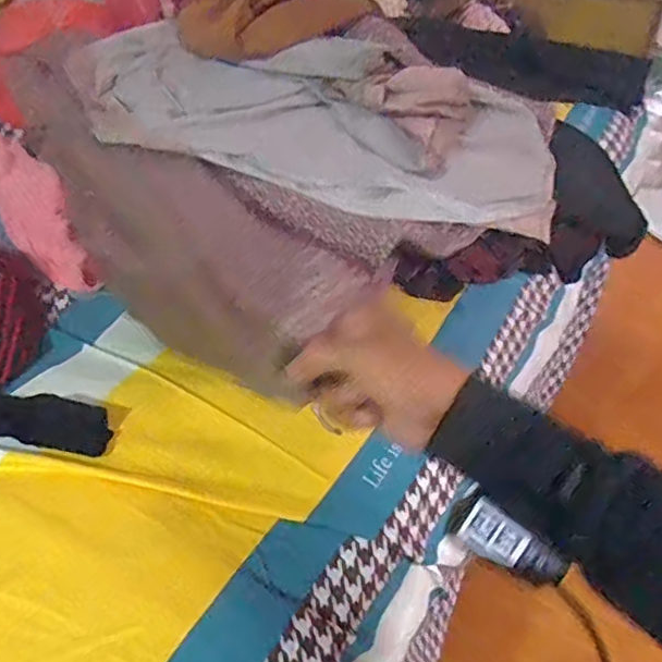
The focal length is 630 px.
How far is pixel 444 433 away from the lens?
1.343ft

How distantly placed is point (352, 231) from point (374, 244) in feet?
0.091

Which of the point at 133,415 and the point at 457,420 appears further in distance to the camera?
the point at 133,415

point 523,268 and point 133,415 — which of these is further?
point 523,268

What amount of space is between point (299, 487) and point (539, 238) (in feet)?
1.435

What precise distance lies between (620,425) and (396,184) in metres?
1.027

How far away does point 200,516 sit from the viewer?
0.550m

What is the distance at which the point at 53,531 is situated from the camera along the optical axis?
522 millimetres

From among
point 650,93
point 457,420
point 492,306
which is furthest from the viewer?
point 650,93

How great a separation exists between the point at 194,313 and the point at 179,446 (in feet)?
0.513

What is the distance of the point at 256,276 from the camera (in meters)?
0.506

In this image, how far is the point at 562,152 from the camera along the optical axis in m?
0.900

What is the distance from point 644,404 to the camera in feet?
4.745

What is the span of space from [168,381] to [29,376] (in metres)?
0.147

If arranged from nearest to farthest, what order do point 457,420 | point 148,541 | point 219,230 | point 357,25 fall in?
point 457,420 → point 148,541 → point 219,230 → point 357,25

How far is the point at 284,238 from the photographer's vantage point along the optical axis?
0.551 meters

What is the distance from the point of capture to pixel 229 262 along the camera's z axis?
0.530 m

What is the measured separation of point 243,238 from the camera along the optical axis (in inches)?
22.02

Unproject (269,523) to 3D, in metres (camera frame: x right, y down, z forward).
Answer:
(-0.054, 0.170, 0.557)

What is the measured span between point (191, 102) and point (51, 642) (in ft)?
1.967

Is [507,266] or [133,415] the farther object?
[507,266]

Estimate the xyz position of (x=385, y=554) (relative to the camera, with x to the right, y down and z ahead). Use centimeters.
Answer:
(5.0, 20.4, 57.5)

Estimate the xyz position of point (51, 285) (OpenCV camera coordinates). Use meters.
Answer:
(-0.325, -0.052, 0.734)
